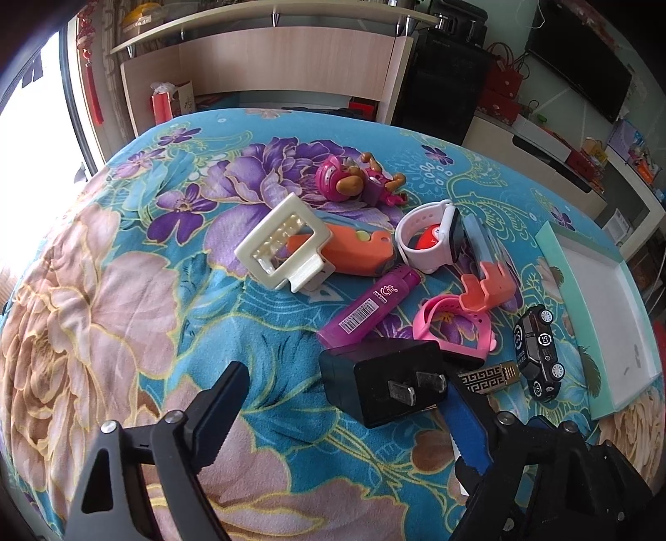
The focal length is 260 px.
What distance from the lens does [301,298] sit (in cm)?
15.9

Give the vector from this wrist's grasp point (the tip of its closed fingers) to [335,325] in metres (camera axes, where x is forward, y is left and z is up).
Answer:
(0.011, 0.001, 0.017)

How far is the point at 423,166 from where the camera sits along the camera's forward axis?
268 mm

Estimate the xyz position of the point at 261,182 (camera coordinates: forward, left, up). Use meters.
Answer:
(0.215, 0.071, 0.103)

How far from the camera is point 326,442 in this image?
11.4cm

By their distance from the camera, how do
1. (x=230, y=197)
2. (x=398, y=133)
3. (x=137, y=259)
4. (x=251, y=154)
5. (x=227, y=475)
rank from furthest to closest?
(x=398, y=133), (x=251, y=154), (x=230, y=197), (x=137, y=259), (x=227, y=475)

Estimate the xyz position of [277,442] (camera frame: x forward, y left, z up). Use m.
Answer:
(0.111, 0.030, -0.075)

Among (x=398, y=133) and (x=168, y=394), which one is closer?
(x=168, y=394)

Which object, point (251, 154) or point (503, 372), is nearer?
point (503, 372)

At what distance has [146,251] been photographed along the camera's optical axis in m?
0.158

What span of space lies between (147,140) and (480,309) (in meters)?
0.471

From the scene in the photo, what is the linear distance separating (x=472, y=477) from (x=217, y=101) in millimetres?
1651

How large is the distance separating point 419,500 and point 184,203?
0.918 feet

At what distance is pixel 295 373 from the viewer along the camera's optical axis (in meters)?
0.132

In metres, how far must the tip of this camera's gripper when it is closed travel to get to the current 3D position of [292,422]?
0.041

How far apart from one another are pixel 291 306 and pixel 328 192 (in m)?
0.106

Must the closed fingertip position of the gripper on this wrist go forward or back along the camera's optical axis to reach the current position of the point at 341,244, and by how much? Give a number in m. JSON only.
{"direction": "forward", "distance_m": 0.032}

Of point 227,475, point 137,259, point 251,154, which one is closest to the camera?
point 227,475

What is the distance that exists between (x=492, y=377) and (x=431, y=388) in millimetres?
69

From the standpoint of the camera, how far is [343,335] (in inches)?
5.48

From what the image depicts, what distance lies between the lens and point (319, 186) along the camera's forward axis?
0.203 meters

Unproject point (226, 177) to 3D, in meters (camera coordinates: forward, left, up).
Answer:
(0.215, 0.109, 0.113)

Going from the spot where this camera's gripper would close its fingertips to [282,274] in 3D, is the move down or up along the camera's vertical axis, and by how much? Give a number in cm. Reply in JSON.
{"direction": "up", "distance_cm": 4.6}

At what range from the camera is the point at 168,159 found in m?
0.229

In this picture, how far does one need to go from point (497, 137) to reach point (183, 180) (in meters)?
1.406

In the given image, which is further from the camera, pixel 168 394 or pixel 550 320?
pixel 550 320

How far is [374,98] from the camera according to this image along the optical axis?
1043 mm
